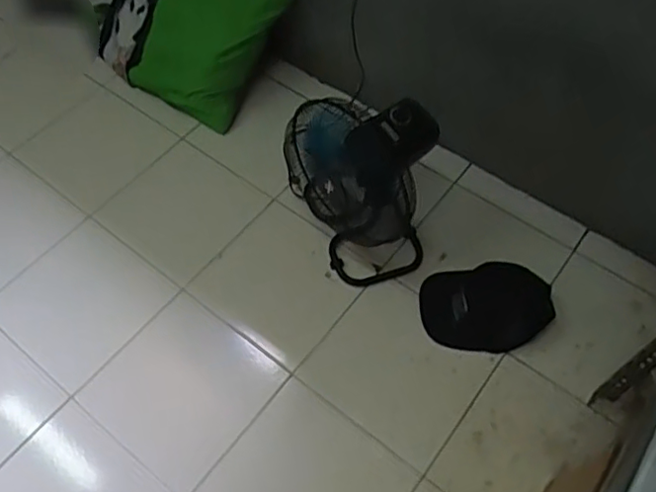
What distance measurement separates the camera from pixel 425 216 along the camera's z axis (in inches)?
57.45

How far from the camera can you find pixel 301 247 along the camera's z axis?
1362 millimetres

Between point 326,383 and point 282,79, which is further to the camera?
point 282,79

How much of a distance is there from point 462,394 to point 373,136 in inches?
20.67

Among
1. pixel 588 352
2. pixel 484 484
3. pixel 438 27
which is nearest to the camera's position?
pixel 484 484

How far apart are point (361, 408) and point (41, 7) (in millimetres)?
1578

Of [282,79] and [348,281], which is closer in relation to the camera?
[348,281]

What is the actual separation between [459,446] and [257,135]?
2.935 feet

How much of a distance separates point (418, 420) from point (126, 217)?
964mm

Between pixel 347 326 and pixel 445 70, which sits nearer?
pixel 347 326

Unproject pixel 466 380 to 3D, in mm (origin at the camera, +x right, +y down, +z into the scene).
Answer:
(271, 264, 1206)

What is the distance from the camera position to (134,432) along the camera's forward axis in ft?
3.773

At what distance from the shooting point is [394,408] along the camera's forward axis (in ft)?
3.866

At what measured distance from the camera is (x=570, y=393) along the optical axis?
3.955 feet

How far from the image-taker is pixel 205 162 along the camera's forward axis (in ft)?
5.182

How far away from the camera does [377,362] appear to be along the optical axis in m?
1.230

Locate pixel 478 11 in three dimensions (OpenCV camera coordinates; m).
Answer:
(0.362, -0.565, 1.483)

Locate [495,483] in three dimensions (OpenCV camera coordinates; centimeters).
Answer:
(29.7, 42.3, 109.7)

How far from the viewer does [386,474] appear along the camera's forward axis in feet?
3.635

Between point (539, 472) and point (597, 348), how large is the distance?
0.318 m

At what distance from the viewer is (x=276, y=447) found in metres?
1.131

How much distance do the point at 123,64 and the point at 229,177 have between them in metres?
0.482

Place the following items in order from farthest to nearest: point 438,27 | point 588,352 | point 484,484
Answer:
point 438,27 → point 588,352 → point 484,484
